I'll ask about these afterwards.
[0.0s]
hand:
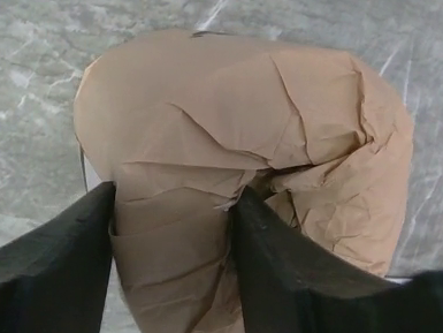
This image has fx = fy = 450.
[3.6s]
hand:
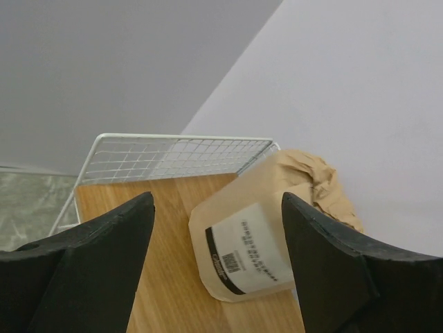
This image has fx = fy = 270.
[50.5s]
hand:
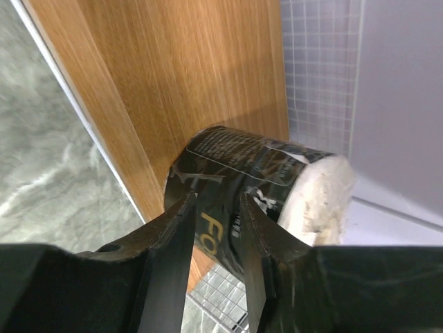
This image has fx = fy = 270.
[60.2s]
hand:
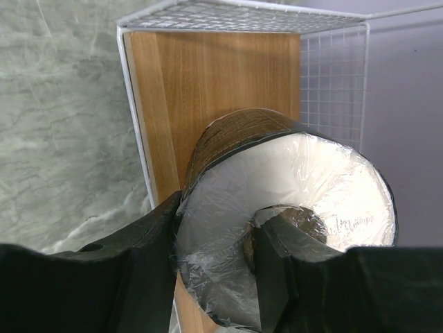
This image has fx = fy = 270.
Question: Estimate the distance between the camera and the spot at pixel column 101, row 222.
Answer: 197 mm or so.

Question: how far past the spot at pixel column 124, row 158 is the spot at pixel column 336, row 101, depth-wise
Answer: About 92 mm.

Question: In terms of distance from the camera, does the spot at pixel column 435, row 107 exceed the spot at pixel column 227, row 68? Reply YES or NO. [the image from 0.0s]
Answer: YES.

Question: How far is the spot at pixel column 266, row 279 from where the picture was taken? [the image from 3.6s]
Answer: Around 196 mm.

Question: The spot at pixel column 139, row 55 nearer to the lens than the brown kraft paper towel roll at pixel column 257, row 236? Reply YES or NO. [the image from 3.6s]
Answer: NO.

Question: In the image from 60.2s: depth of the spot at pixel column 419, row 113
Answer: It's about 251 mm away.

